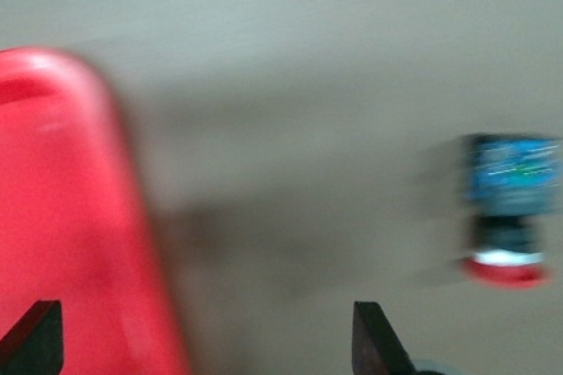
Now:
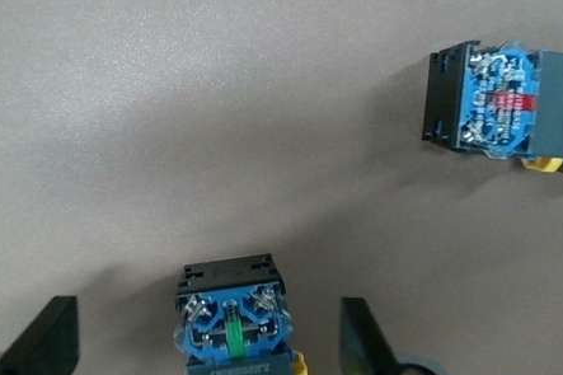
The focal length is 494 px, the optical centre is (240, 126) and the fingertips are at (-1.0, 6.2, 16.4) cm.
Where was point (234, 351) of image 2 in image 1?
[517, 181]
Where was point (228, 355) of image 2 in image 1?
[513, 183]
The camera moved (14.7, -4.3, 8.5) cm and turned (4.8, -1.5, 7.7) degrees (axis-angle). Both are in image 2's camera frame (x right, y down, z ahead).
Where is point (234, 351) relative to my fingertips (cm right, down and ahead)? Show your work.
In image 1: (517, 181)
Lens distortion: small
Corrected for the turn = (517, 181) rotated by (-4.8, 1.5, -7.7) degrees = (545, 185)
Disparity in x = 545 - 234 = 311 px
Pixels from centre = 545 - 240 = 305 px
Depth = (focal length * move right - pixels from centre * move ahead) / disparity = (494 * 14.7 - 305 * 8.5) / 311 = (7261.8 - 2592.5) / 311 = 4669.3 / 311 = 15.0 cm
Right of the camera = (x - centre x) * depth / focal length = (234 - 240) * 15.0 / 494 = -0.2 cm
Down from the camera = (y - centre y) * depth / focal length = (351 - 126) * 15.0 / 494 = 6.8 cm
From the fingertips = (right, down, depth) - fingertips = (-0.2, 6.8, 15.0) - (-1.0, 6.2, 16.4) = (0.8, 0.6, -1.4) cm
Between the fingers? yes
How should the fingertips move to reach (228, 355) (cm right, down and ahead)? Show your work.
In image 1: (513, 183)
Lens distortion: small
Corrected for the turn = (513, 183) rotated by (-4.8, 1.5, -7.7) degrees = (541, 187)
Disparity in x = 541 - 228 = 313 px
Pixels from centre = 541 - 240 = 301 px
Depth = (focal length * move right - pixels from centre * move ahead) / disparity = (494 * 14.7 - 301 * 8.5) / 313 = (7261.8 - 2558.5) / 313 = 4703.3 / 313 = 15.0 cm
Right of the camera = (x - centre x) * depth / focal length = (228 - 240) * 15.0 / 494 = -0.4 cm
Down from the camera = (y - centre y) * depth / focal length = (355 - 126) * 15.0 / 494 = 7.0 cm
From the fingertips = (right, down, depth) - fingertips = (-0.4, 7.0, 15.0) - (-1.0, 6.2, 16.4) = (0.6, 0.8, -1.4) cm
Between the fingers? yes
